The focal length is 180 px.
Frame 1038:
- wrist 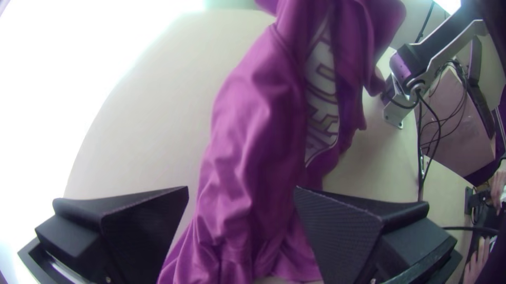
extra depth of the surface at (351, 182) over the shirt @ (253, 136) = 10.6 cm
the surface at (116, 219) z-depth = 4.5 cm
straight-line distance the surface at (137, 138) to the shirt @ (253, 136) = 28.2 cm
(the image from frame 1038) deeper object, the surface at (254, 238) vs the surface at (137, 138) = the surface at (137, 138)
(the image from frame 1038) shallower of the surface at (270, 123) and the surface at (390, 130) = the surface at (270, 123)
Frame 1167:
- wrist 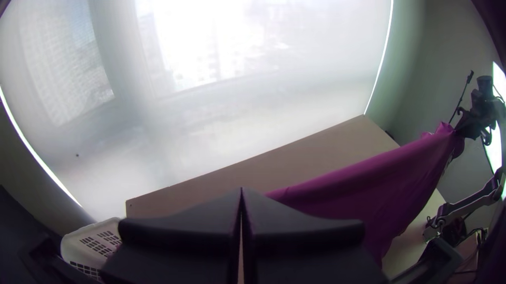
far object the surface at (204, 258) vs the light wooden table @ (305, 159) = the light wooden table @ (305, 159)
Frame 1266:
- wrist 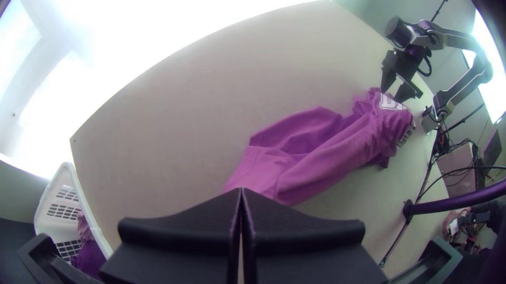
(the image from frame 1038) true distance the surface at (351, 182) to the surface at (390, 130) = 14.7 cm
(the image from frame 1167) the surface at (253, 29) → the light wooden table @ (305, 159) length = 48.3 cm
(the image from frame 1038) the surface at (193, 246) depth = 20.1 cm
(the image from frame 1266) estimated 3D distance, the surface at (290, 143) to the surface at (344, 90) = 23.6 cm
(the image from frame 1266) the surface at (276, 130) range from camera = 35.7 cm
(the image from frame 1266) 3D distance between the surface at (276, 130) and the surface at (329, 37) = 42.2 cm
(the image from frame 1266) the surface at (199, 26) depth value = 50.0 cm
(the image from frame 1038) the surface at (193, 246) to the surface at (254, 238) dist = 8.1 cm
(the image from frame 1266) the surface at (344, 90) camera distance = 40.2 cm
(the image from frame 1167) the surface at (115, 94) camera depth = 44.9 cm
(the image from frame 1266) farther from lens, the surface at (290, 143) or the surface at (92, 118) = the surface at (92, 118)
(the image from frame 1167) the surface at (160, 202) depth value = 55.0 cm
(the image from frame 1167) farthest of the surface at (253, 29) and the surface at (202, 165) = the surface at (202, 165)
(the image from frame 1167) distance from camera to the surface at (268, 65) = 58.5 cm
